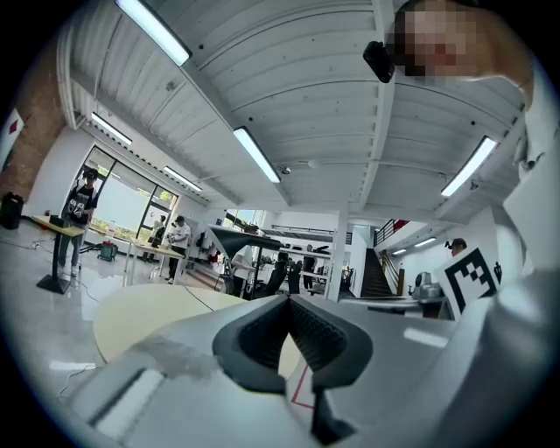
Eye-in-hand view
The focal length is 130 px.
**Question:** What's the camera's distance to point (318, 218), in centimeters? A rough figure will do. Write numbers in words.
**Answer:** Five hundred two centimetres

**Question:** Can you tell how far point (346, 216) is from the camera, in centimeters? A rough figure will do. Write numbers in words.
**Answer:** Two hundred forty-eight centimetres

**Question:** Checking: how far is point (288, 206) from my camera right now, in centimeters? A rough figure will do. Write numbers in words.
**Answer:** Three hundred seven centimetres

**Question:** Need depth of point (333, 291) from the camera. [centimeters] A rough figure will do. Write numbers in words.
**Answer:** Two hundred nineteen centimetres

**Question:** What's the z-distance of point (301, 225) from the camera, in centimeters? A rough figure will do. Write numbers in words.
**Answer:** Five hundred nineteen centimetres

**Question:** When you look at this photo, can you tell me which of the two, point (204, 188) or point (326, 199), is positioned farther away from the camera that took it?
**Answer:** Point (204, 188)

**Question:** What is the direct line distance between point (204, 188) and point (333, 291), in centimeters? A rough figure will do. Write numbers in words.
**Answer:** Three hundred eighty-five centimetres

